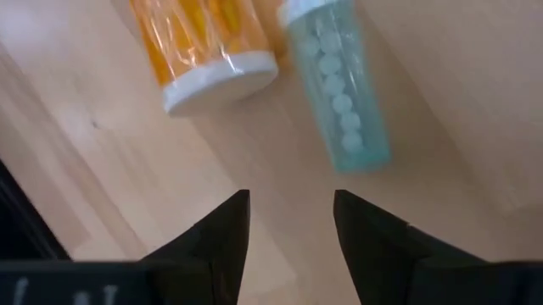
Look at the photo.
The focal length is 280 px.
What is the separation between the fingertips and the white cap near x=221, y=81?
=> 5.3 centimeters.
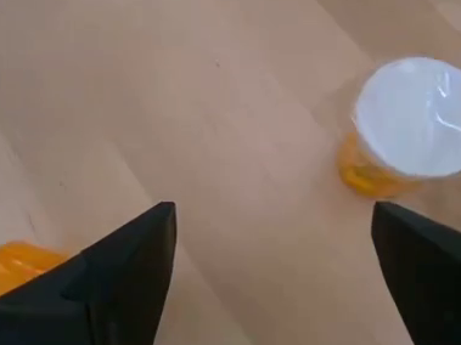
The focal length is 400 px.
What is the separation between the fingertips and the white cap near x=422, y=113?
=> 6.8 centimeters.
